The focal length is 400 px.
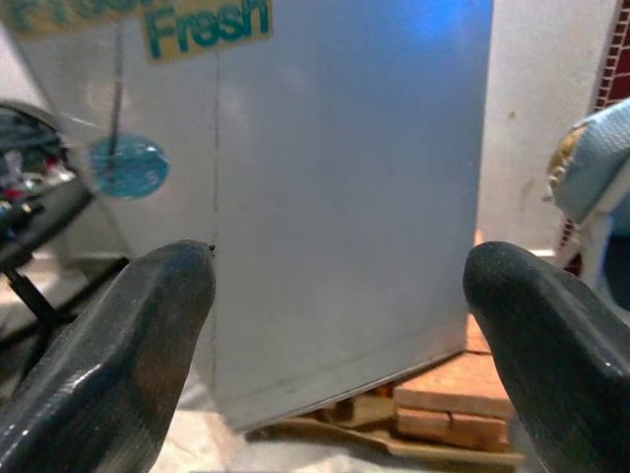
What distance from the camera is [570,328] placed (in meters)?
0.064

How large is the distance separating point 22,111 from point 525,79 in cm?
121.2

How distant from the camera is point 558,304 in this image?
0.222 feet

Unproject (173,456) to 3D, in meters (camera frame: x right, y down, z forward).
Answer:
(-0.329, 0.504, 0.917)

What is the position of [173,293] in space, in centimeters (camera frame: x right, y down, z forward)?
(-2.6, 1.0, 7.4)

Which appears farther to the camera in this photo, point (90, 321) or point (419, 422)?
point (419, 422)

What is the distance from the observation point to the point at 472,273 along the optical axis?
0.324 feet

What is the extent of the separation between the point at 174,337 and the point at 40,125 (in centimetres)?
124.4

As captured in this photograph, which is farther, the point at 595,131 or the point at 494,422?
the point at 494,422

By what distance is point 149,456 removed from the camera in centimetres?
6.9

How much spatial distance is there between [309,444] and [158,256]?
92.3cm

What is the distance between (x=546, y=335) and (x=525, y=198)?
1029 millimetres

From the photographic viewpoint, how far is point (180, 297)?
0.077 meters

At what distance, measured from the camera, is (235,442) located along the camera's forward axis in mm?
915

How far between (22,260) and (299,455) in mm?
763

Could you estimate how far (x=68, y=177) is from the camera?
1105mm

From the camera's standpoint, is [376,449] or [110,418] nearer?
[110,418]

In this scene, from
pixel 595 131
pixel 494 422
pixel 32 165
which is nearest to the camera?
pixel 595 131

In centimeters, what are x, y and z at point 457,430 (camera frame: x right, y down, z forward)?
(27.4, 37.5, 77.4)

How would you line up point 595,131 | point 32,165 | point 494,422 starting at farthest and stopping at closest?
1. point 32,165
2. point 494,422
3. point 595,131

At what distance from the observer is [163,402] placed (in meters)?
0.073

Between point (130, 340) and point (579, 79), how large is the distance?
1020 millimetres

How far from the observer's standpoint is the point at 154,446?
70mm
